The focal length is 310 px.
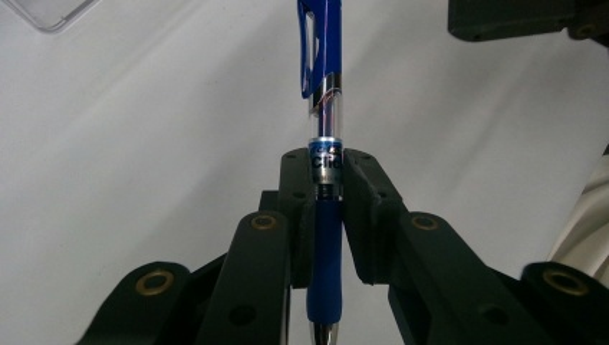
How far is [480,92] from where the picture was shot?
203 millimetres

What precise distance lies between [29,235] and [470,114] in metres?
0.25

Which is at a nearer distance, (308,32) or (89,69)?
(308,32)

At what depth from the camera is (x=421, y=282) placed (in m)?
0.06

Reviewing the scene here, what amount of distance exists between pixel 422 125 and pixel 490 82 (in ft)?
0.20

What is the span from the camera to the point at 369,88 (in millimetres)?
191

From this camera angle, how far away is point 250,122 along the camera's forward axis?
175mm

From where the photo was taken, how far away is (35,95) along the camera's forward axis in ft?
0.53

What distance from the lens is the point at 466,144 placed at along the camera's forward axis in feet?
0.64

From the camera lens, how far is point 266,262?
0.203ft

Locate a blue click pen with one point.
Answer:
[326,108]

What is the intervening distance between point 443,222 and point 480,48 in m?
0.19

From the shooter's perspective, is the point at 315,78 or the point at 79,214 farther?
the point at 79,214

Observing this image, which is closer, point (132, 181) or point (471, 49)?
point (132, 181)

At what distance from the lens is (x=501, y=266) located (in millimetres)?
186

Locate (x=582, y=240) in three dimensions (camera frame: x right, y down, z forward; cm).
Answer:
(17.7, 4.3, 19.7)

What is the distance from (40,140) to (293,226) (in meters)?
0.15

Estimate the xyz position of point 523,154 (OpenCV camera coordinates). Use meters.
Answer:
(0.142, -0.012, 0.201)
